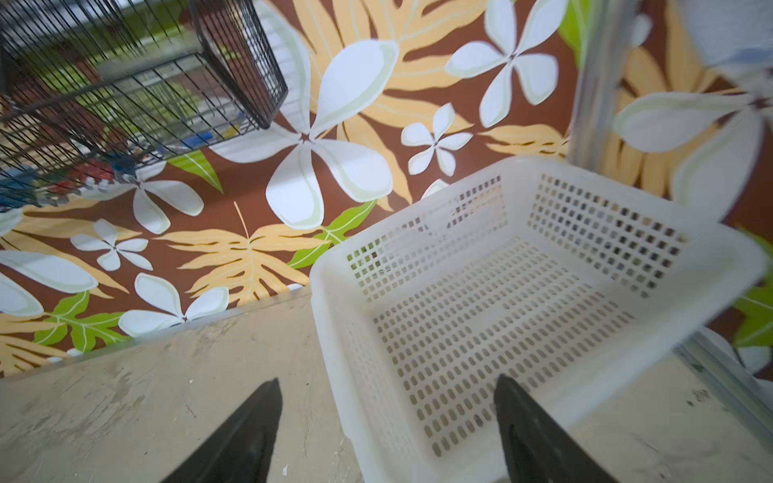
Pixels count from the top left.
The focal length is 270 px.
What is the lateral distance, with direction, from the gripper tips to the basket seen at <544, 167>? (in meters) right by 0.220 meters
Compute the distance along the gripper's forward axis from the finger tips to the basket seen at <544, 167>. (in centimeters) 32.0 centimeters
